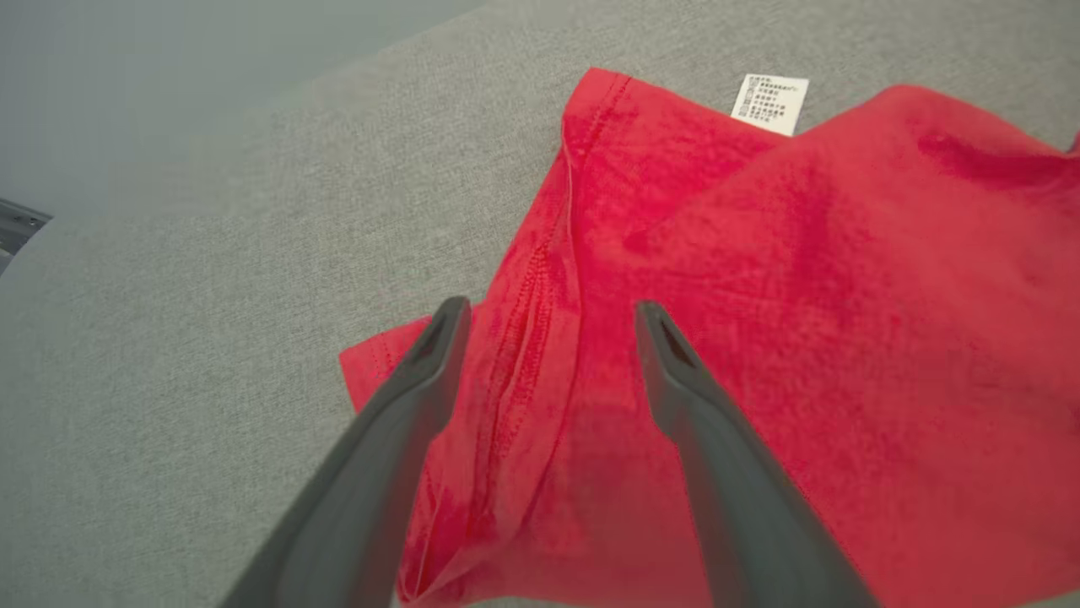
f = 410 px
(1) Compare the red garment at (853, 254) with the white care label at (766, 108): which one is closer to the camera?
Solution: red garment
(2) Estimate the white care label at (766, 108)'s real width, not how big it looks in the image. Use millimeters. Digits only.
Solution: 26
